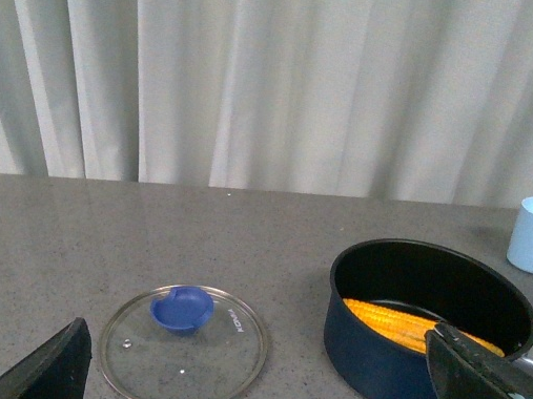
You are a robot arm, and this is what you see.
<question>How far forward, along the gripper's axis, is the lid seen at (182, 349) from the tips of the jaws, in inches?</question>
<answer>9.3 inches</answer>
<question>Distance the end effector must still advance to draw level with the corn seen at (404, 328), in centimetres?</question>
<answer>22.7 centimetres</answer>
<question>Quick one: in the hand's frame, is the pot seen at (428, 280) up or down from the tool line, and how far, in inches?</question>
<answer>Down 7.3 inches</answer>
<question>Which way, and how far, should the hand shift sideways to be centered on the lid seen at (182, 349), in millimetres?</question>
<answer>Left 42 millimetres</answer>
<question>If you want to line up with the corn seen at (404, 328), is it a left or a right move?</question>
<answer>Right</answer>
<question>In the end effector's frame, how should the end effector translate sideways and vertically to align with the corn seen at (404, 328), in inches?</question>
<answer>Right 6.7 inches; down 7.7 inches</answer>
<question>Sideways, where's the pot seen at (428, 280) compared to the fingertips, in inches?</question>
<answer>Right 8.6 inches</answer>
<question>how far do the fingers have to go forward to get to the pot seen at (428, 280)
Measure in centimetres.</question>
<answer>29.2 centimetres</answer>
